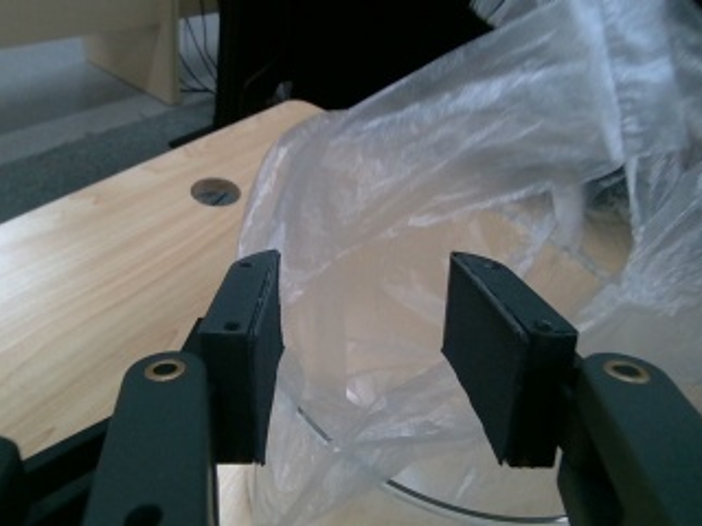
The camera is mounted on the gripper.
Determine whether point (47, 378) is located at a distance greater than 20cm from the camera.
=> yep
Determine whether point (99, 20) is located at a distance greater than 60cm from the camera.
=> yep
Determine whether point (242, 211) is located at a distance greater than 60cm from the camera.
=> nope
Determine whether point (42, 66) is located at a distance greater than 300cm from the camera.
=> nope
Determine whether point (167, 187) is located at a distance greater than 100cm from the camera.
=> nope
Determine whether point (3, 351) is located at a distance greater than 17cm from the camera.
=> yep
